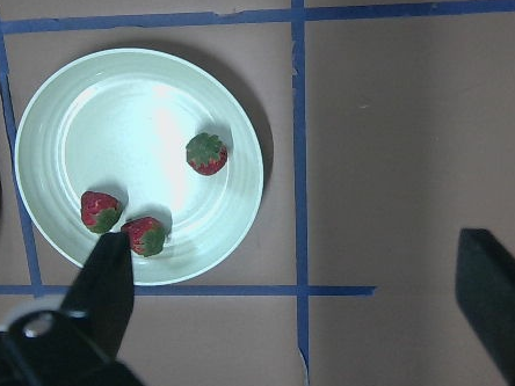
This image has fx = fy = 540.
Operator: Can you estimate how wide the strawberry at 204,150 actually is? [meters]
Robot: 0.031 meters.
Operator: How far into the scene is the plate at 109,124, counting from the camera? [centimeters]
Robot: 43.3 centimeters.
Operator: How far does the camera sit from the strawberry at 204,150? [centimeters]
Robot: 40.6 centimeters.
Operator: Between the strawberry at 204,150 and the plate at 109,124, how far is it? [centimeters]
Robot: 8.5 centimeters.
